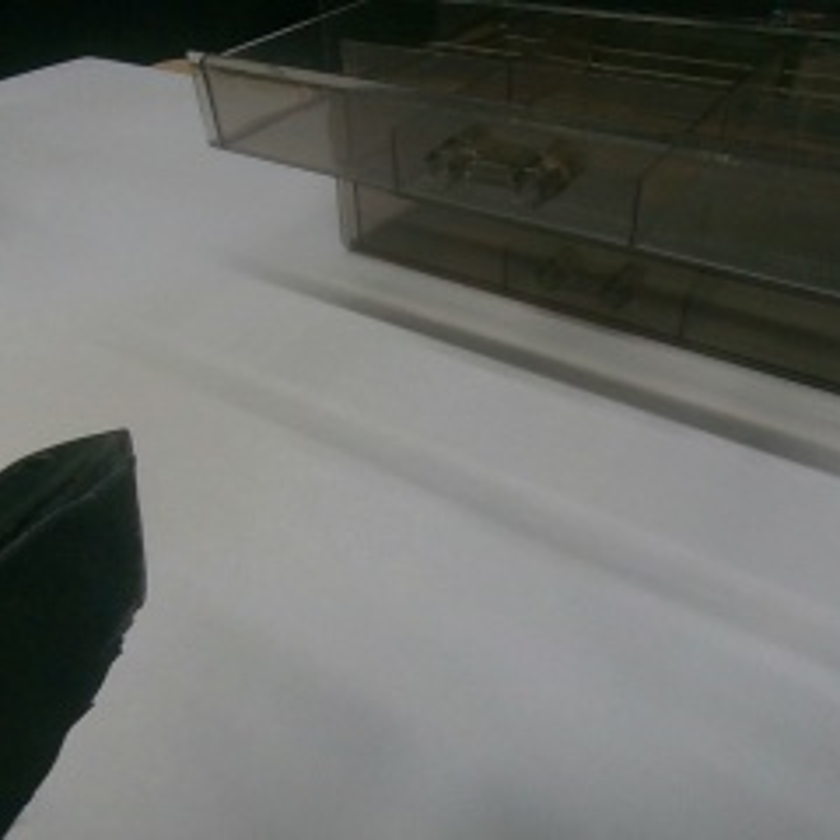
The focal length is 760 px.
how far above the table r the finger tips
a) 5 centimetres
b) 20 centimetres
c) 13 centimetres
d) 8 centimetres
d
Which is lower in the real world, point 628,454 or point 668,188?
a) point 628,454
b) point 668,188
a
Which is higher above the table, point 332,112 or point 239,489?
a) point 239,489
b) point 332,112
b
